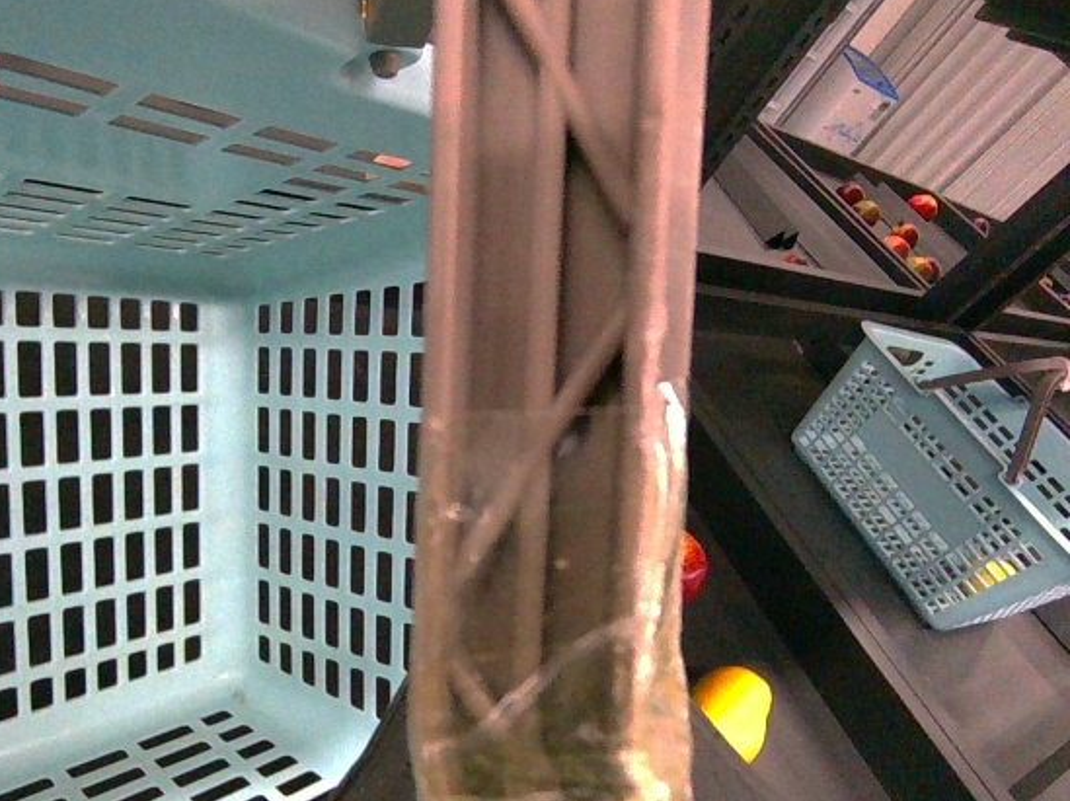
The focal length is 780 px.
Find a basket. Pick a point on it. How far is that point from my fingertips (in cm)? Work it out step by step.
Where the fingertips would meet: pixel (524, 579), depth ≈ 10.2 cm
Basket: pixel (911, 458), depth ≈ 101.8 cm
Ahead = object depth - fingertip depth = 101.8 - 10.2 = 91.6 cm
Right of the fingertips ≈ 60.3 cm
Down from the fingertips ≈ 0.9 cm
Distance = √(ahead² + right² + down²) = √(91.6² + 60.3² + 0.9²) = 109.7 cm
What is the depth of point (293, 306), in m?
0.33
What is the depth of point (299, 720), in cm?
33.8
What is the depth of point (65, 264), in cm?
29.9
